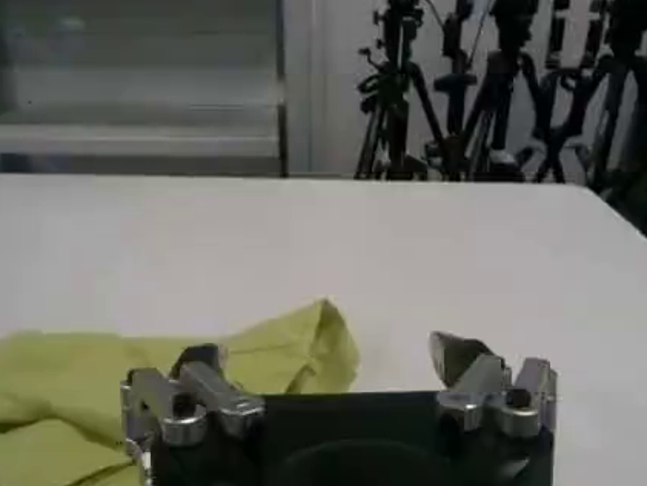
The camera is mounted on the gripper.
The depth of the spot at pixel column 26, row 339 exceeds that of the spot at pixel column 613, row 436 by 6.9 cm.
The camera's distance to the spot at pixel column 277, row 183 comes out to 69.3 cm.
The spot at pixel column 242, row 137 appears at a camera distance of 116.5 cm.
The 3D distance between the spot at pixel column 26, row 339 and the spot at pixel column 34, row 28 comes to 144.3 cm.
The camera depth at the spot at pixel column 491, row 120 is 123.9 cm.
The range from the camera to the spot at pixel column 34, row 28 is 146.1 cm.
